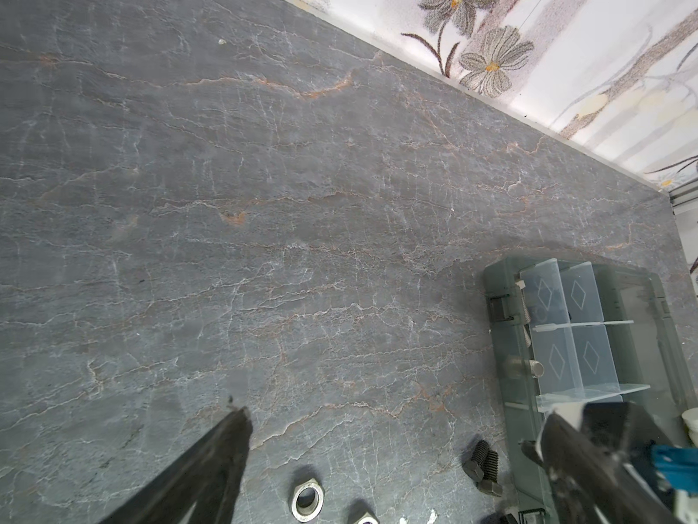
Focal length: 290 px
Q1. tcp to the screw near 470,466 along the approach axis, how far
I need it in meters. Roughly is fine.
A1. 0.10

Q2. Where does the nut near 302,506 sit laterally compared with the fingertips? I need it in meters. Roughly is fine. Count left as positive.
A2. 0.07

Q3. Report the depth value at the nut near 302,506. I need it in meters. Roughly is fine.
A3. 0.22

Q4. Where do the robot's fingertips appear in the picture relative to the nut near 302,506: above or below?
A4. above

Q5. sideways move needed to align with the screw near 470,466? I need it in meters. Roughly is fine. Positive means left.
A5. -0.07

